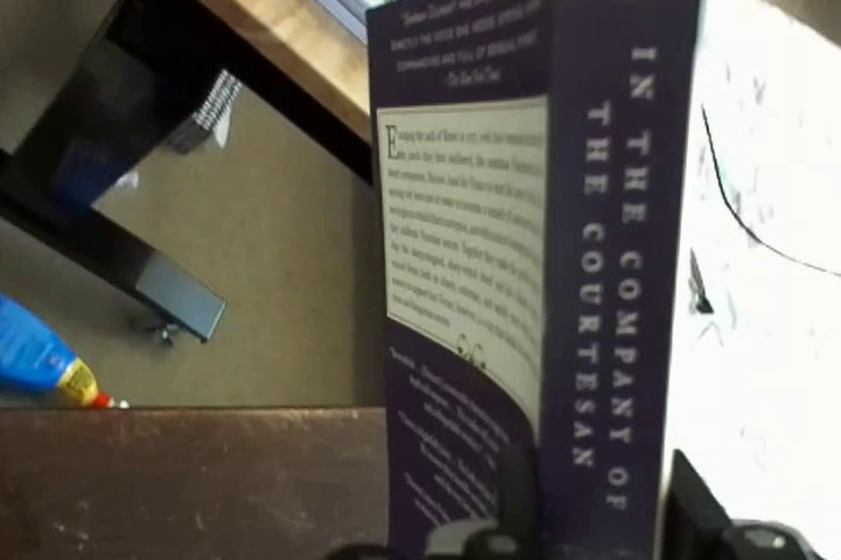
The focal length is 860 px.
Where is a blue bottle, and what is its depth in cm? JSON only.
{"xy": [14, 345], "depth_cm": 116.4}
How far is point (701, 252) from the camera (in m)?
1.64
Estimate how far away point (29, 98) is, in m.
1.26
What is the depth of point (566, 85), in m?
0.13
